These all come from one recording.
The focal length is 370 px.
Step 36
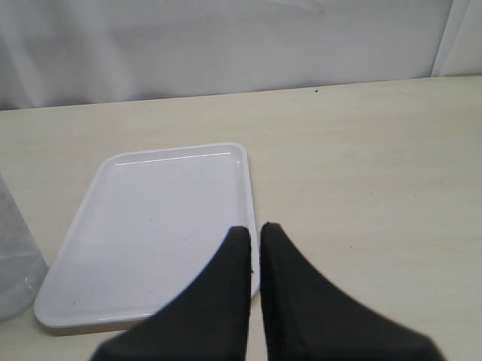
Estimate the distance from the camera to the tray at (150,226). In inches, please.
16.4

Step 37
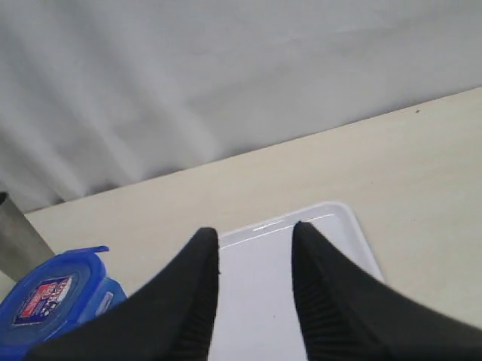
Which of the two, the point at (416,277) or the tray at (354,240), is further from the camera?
tray at (354,240)

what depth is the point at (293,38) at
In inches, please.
22.4

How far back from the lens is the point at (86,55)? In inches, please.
24.0

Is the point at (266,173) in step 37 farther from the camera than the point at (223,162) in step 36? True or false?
True

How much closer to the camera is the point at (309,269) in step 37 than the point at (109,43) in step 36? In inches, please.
22.5

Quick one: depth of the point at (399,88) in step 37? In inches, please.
24.0

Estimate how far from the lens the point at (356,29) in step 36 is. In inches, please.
25.4

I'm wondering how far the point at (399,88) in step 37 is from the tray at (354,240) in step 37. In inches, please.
12.1

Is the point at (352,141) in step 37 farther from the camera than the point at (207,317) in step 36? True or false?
True

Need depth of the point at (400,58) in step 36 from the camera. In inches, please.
26.6

